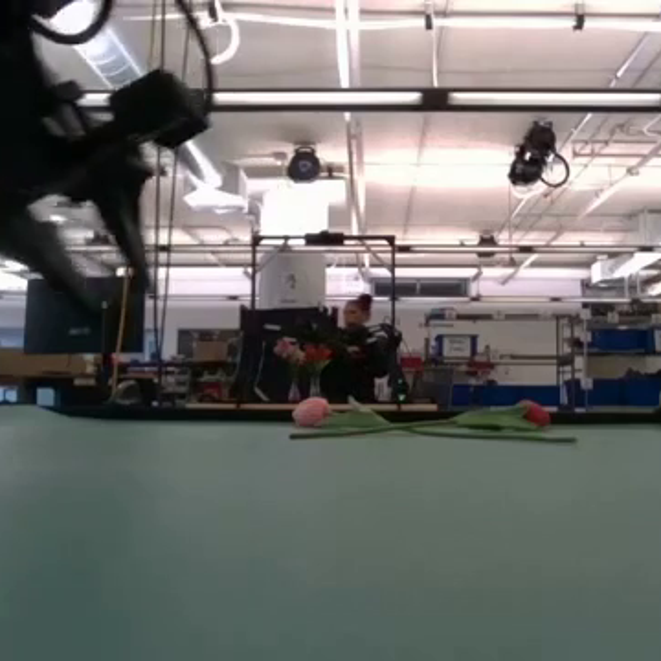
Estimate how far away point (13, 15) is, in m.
0.331
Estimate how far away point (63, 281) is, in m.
0.341
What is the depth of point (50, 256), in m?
0.342
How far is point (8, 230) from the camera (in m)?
0.323
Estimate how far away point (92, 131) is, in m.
0.337
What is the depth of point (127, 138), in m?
0.334
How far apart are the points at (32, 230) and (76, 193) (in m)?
0.082
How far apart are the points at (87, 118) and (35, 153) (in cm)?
4.1
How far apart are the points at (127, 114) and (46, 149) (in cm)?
6.7
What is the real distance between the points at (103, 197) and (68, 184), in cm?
10.0
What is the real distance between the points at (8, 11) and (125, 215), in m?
0.126
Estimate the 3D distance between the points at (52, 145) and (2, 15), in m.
0.069
